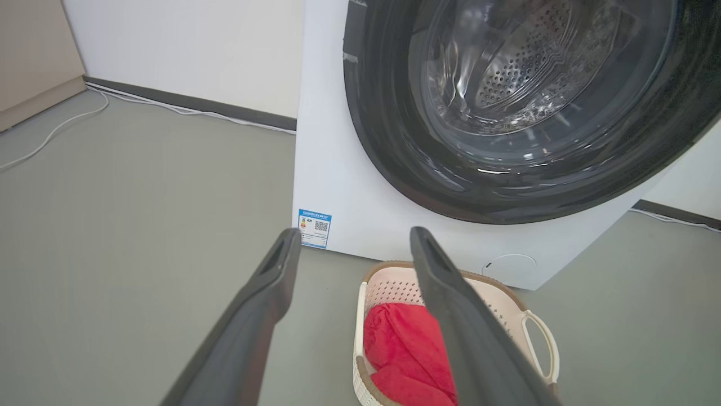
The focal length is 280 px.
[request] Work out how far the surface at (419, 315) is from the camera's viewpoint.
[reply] 471 millimeters
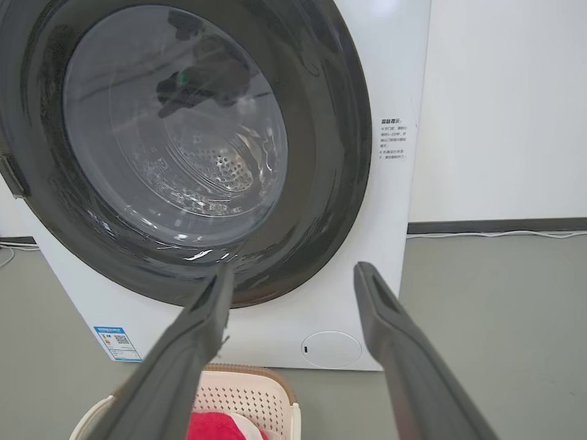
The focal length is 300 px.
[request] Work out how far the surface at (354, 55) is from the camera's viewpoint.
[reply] 295 millimeters
